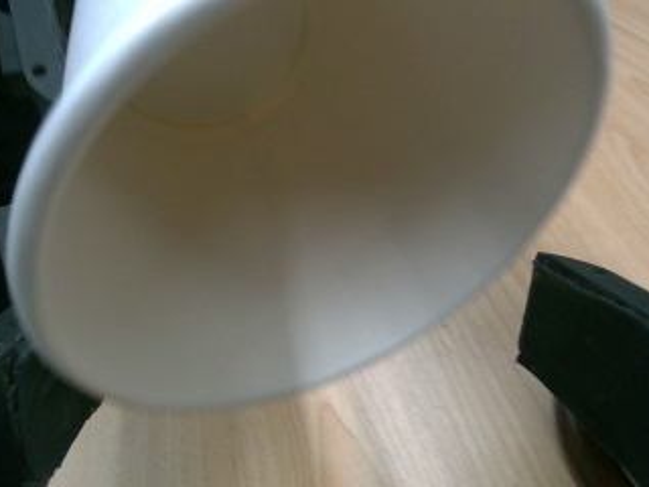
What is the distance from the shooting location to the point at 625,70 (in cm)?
35.9

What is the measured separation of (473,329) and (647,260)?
10.1 centimetres

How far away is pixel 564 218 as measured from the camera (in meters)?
0.257

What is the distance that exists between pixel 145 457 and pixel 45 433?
0.134m

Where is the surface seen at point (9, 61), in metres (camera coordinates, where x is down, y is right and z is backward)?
(-0.039, -0.067, -0.088)

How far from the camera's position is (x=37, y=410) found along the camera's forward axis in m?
0.057

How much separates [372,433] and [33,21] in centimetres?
17.5

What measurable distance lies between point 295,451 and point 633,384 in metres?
0.140

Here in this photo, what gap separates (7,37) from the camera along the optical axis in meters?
0.089

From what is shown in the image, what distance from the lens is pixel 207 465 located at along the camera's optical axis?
17.2 centimetres

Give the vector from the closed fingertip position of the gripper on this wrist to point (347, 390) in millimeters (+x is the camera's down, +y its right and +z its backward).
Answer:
(57, 11, -80)

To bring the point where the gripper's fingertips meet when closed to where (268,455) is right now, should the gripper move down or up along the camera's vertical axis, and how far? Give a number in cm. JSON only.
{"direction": "down", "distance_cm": 7.8}

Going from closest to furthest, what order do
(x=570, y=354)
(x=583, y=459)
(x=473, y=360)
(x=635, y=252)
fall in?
(x=570, y=354) < (x=583, y=459) < (x=473, y=360) < (x=635, y=252)

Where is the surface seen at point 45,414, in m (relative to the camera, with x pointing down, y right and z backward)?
(0.024, -0.040, -0.059)

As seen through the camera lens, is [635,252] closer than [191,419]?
No

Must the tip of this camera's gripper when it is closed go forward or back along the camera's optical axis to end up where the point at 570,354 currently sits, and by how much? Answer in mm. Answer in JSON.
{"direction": "back", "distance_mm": 38}

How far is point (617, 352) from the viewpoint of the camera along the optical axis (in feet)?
0.216

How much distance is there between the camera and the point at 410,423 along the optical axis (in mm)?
183

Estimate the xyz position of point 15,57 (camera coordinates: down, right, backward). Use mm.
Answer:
(-40, -66, -88)

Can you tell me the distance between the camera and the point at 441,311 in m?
0.100

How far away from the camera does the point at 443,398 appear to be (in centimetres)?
19.0

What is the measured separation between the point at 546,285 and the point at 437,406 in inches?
4.91

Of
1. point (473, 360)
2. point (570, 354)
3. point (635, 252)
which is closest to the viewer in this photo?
point (570, 354)

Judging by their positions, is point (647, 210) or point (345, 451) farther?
point (647, 210)

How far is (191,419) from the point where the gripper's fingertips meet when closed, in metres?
0.113

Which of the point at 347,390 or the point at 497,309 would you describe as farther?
the point at 497,309

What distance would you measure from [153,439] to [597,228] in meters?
0.247
